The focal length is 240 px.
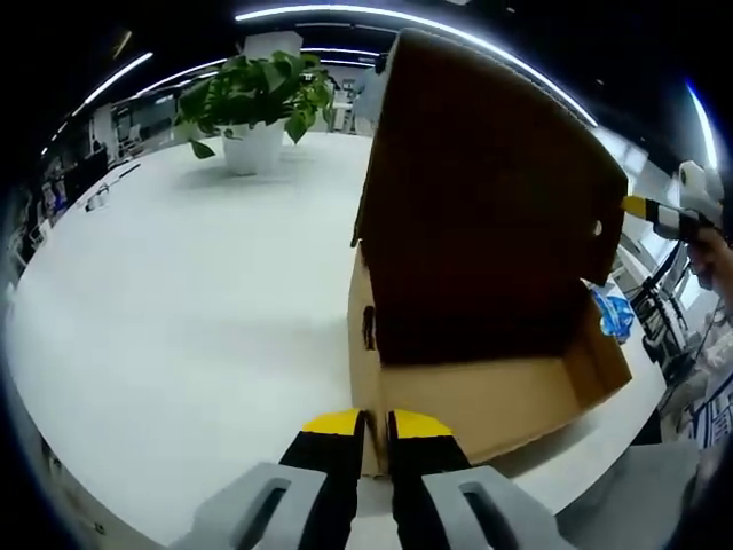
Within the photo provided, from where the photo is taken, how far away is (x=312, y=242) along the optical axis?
308mm

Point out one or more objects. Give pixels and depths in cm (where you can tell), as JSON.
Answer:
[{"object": "white table", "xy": [195, 298], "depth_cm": 21.1}, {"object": "potted plant", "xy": [253, 97]}, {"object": "shoe box", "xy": [494, 391], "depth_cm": 19.0}]

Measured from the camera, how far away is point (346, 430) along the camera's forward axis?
0.087 meters

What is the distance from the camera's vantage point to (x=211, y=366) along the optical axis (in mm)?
172

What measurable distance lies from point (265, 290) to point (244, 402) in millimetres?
123

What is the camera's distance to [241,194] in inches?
14.56

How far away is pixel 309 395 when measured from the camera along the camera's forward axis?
18.0 centimetres

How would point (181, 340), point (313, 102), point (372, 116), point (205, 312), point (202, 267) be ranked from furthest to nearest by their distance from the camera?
point (372, 116), point (313, 102), point (202, 267), point (205, 312), point (181, 340)

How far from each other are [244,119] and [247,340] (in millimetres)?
405

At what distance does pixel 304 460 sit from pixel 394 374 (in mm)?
131

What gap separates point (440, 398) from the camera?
181mm

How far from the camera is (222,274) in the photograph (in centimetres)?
24.1

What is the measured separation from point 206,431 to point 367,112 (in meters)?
2.879

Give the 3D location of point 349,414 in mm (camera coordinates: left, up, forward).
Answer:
(12, -51, 99)

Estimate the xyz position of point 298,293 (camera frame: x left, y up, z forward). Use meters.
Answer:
(0.084, 0.005, 0.246)

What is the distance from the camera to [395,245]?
0.175 meters

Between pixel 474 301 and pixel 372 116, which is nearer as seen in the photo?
pixel 474 301

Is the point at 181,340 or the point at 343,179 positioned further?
the point at 343,179
